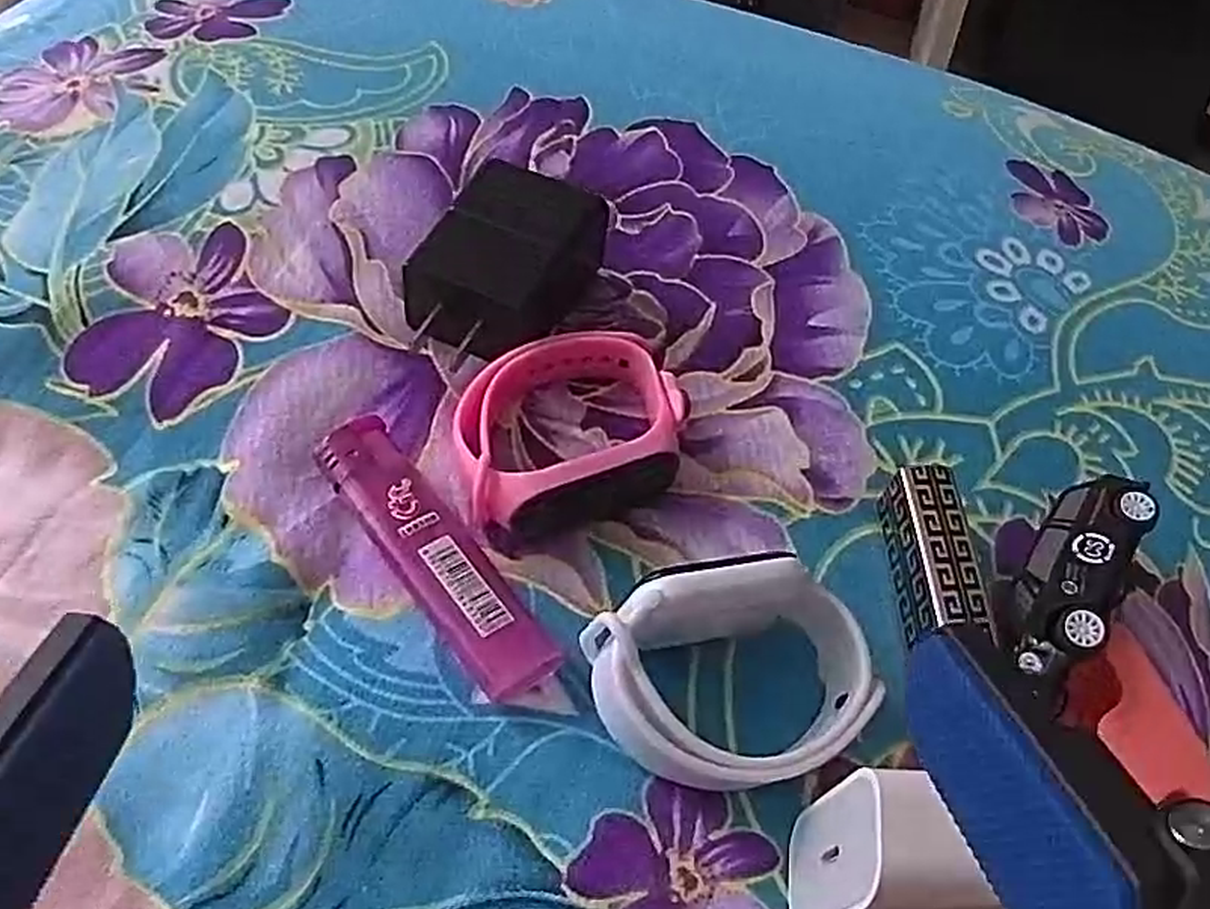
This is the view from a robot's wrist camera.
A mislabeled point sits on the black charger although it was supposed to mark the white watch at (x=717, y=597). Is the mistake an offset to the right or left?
left

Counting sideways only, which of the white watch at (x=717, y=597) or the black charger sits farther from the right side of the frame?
the black charger

